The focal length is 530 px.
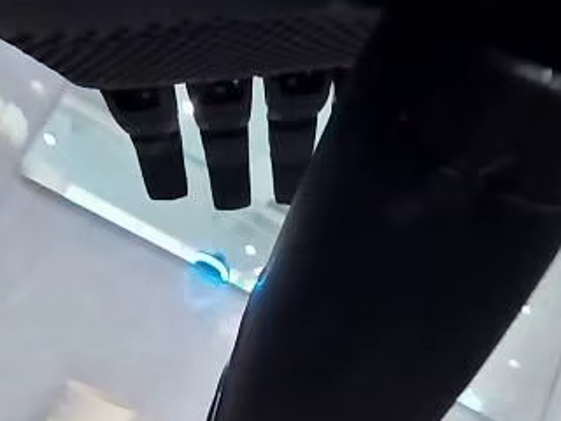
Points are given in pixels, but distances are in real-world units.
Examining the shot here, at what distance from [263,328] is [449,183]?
0.093 ft

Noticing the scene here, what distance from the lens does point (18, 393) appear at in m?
0.543

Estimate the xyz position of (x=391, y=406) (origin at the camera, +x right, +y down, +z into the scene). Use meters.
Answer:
(0.014, 0.025, 0.064)

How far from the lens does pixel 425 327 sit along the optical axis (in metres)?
0.059

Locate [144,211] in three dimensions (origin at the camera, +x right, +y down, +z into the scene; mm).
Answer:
(-160, 3, 633)

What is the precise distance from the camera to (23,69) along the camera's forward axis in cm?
61.7

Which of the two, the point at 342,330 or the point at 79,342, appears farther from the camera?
the point at 79,342

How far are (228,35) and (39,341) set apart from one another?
0.578 metres

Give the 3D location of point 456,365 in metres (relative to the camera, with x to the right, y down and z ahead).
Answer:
(0.021, 0.019, 0.061)

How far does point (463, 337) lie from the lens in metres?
0.059

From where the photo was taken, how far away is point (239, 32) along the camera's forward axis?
6.9cm

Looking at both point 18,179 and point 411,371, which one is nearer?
point 411,371

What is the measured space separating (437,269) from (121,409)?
521 mm

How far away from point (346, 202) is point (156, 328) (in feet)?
1.917

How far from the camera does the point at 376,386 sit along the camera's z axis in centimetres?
6.2

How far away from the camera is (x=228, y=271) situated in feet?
2.115

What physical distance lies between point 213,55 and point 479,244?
43 mm

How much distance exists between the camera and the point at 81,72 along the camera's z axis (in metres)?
0.076

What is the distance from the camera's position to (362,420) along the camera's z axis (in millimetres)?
65

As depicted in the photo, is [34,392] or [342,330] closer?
[342,330]

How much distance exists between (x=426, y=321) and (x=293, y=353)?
0.054ft
